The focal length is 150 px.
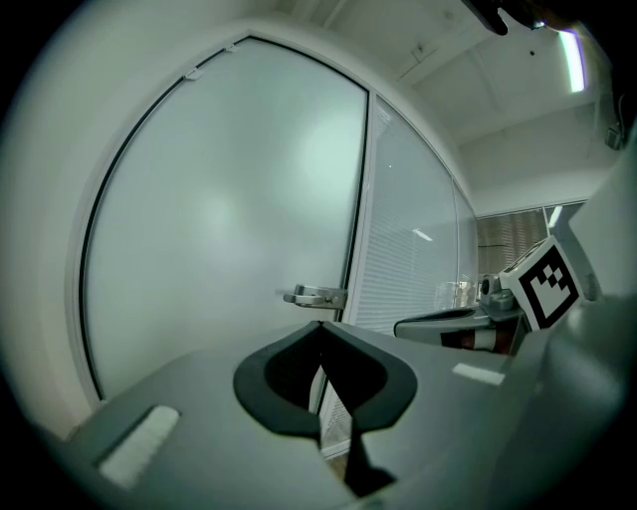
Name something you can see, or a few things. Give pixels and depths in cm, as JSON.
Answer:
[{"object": "handle", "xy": [317, 299], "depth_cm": 45.4}]

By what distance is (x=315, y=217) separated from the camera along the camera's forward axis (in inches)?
19.14

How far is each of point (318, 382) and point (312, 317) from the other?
266 millimetres

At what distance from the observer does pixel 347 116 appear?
58.1cm

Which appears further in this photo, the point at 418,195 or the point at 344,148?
the point at 418,195

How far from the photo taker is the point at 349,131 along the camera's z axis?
57.6 cm

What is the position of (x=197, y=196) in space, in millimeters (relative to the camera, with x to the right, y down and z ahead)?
(-334, -156, 331)

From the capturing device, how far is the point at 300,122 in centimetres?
47.1

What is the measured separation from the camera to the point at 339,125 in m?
0.553

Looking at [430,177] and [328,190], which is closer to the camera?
[328,190]

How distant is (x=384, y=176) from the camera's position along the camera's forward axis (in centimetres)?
64.1

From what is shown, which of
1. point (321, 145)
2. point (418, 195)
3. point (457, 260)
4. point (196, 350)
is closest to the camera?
point (196, 350)

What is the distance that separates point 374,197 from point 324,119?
41.1 centimetres

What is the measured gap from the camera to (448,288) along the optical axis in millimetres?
994

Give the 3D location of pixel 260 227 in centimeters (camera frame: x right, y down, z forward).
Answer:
(-16.9, -7.4, 40.9)

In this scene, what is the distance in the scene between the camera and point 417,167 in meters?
0.815

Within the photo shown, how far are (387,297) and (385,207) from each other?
0.399 meters

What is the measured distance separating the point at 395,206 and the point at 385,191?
0.294 feet
